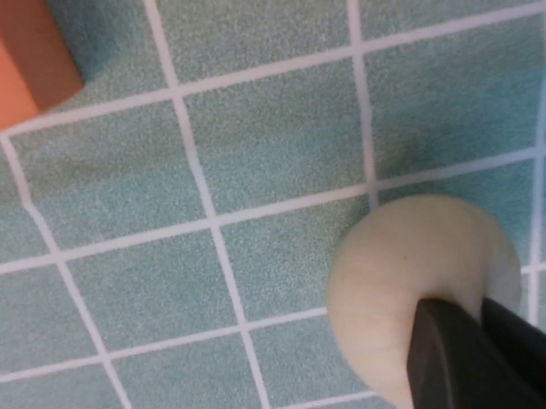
Question: For this photo, is point (398, 222) or point (305, 237) closer to the camera? Reply in plain English.
Answer: In this photo, of point (398, 222) and point (305, 237), the one closer to the camera is point (398, 222).

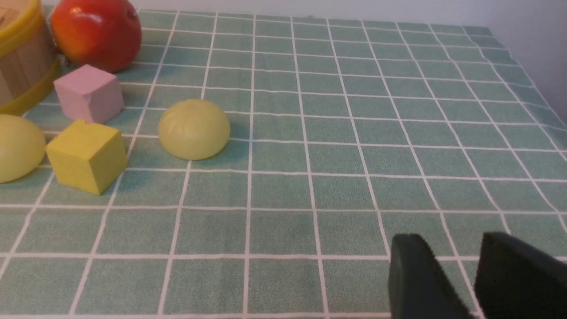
Question: For this photo, is point (325, 181) or point (92, 156) closer to the camera? Reply in plain English.
Answer: In this photo, of point (325, 181) and point (92, 156), the one closer to the camera is point (92, 156).

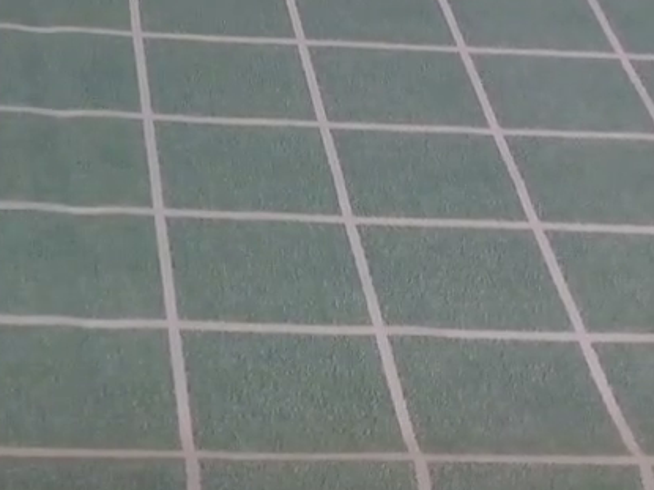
Question: For this photo, is point (416, 208) or point (145, 397) closer to the camera? Reply in plain English.
Answer: In this photo, of point (416, 208) and point (145, 397), the one closer to the camera is point (145, 397).

